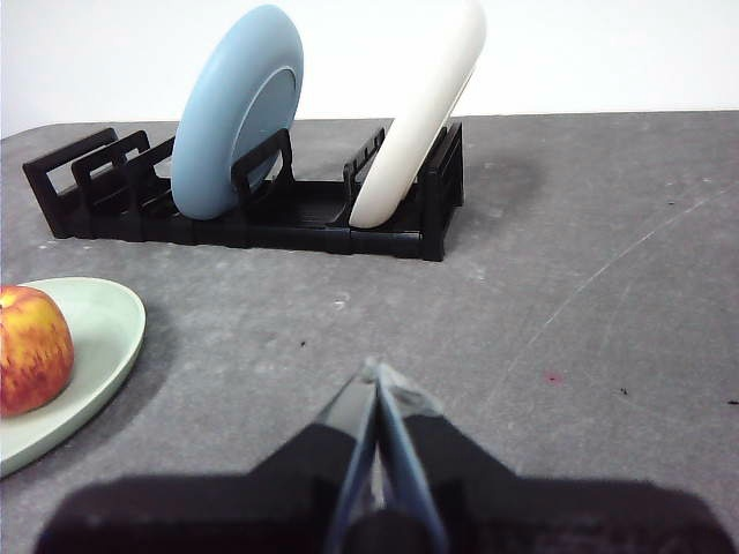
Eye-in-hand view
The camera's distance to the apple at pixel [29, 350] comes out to 29.0 cm.
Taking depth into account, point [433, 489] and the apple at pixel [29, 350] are 29.5 cm apart.
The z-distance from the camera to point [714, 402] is 27.4 cm.
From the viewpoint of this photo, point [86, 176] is 51.3 cm away.
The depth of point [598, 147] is 59.3 cm.
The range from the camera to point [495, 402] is 29.0 cm.
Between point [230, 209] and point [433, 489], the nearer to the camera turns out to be point [433, 489].
